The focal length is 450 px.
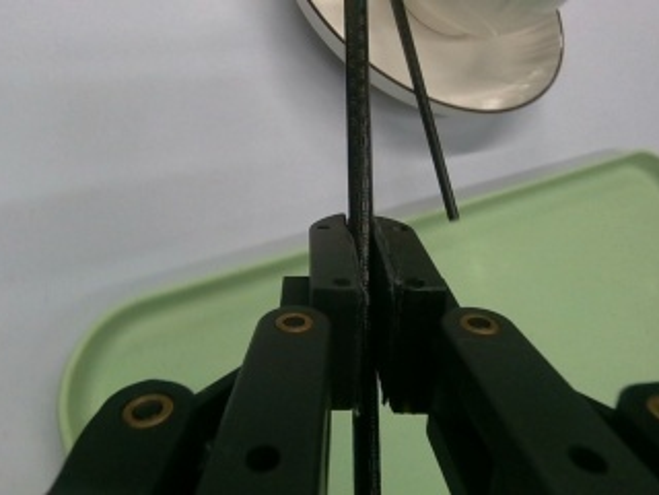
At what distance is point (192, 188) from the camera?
189mm

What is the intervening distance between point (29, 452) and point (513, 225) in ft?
0.780

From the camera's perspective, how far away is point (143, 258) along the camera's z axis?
17.2 centimetres

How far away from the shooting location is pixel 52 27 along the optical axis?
188mm

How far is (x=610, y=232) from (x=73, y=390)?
0.969 ft

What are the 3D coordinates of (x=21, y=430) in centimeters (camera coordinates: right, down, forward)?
(-9.9, 5.9, 14.0)

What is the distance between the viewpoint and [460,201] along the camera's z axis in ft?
0.804

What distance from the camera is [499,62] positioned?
27.5 cm

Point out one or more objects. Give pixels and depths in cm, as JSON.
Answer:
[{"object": "green tray", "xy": [598, 269], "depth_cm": 26.4}]

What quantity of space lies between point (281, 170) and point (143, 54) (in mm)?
82

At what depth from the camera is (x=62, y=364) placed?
15.0cm

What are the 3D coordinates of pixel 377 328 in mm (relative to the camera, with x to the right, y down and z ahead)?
(10, 16, 90)

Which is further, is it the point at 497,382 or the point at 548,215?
the point at 548,215

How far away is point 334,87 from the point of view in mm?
237

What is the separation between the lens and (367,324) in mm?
93

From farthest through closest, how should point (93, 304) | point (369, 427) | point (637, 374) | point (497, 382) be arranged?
point (637, 374) → point (93, 304) → point (369, 427) → point (497, 382)

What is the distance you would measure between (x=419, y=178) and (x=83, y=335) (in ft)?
0.567

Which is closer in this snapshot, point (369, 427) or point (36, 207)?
point (369, 427)
